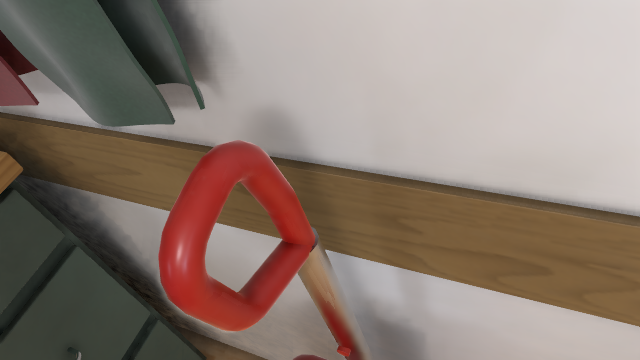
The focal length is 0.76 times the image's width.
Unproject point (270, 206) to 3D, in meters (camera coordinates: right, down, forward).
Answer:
(-0.038, 0.020, 0.377)

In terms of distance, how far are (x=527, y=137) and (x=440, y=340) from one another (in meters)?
0.484

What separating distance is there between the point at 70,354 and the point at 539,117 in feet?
2.969

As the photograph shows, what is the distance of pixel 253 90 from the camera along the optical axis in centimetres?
48.2

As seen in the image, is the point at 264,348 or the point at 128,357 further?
the point at 264,348

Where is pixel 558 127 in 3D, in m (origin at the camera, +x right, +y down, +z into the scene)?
(0.180, -0.040, 0.371)

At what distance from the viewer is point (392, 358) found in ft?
3.083

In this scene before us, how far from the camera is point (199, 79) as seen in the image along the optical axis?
50.3cm

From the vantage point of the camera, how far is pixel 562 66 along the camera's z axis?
1.085 feet

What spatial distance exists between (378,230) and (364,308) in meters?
0.278

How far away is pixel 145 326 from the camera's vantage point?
43.32 inches

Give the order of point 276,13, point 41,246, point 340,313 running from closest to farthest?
point 276,13, point 340,313, point 41,246

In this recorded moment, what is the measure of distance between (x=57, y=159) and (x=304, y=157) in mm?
490

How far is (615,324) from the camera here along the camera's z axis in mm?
545

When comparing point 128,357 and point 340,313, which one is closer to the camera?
point 340,313

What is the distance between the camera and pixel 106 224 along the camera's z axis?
39.71 inches

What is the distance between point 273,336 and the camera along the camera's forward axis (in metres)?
1.163

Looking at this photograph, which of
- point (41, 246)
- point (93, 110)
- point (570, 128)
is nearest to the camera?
point (570, 128)

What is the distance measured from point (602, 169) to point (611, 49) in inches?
4.44

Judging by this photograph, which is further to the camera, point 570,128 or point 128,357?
point 128,357

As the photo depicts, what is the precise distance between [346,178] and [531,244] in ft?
0.629

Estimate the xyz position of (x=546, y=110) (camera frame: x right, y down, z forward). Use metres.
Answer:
(0.167, -0.051, 0.363)

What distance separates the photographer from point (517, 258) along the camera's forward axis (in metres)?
0.502
